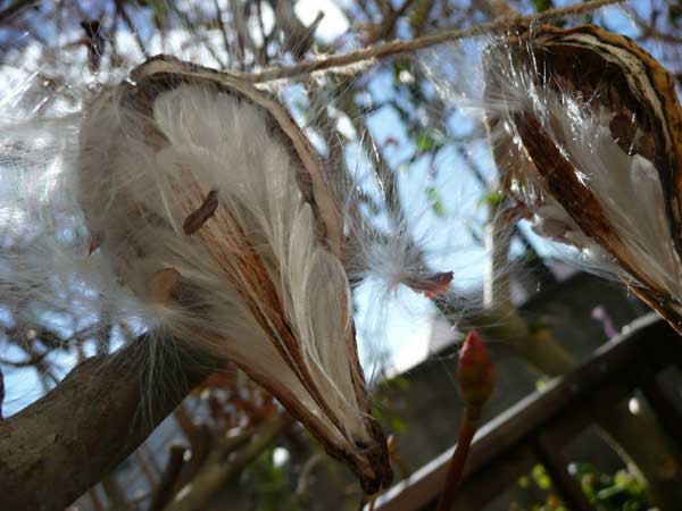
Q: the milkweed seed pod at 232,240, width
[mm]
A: 42 millimeters.
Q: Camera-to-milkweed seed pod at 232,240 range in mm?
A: 196 millimeters.
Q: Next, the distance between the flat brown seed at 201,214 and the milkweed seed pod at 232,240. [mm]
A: 11 millimeters.
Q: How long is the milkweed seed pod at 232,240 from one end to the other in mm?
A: 92 millimeters.
